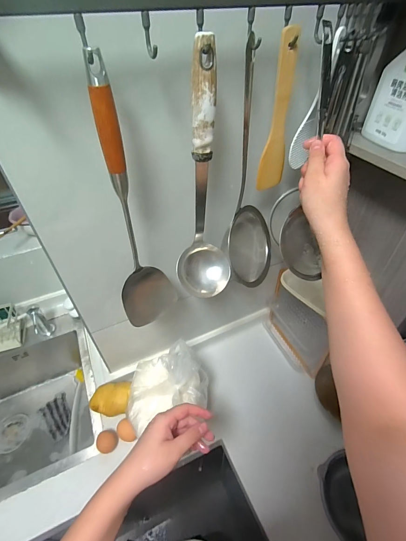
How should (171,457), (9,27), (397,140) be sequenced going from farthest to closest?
(397,140) → (171,457) → (9,27)

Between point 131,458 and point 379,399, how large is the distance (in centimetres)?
30.3

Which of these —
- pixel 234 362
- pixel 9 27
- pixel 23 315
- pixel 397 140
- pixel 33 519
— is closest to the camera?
pixel 9 27

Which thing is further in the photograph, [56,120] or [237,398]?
[237,398]

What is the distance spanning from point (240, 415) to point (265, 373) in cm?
12.4

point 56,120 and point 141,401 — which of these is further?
point 141,401

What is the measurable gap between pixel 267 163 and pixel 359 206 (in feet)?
1.020

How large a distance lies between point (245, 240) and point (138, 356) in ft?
1.306

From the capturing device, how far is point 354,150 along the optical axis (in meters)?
0.486

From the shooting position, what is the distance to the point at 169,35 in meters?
0.334

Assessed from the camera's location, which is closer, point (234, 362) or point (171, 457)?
point (171, 457)

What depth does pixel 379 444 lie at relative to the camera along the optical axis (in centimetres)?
28.9

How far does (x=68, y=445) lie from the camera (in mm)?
806

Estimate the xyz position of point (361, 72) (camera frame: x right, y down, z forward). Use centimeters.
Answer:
(22.5, -28.1, 40.4)

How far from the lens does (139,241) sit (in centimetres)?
50.2

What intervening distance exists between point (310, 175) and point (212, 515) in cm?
132.2

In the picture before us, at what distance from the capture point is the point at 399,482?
0.263 meters

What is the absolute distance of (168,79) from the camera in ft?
1.203

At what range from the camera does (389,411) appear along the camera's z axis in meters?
0.294

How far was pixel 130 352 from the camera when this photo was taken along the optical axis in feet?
2.330

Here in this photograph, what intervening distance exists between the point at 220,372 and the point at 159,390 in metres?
0.214

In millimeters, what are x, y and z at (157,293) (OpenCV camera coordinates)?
(-80, 40, 494)

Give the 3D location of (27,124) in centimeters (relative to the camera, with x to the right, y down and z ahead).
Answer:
(-20.3, -16.9, 32.9)
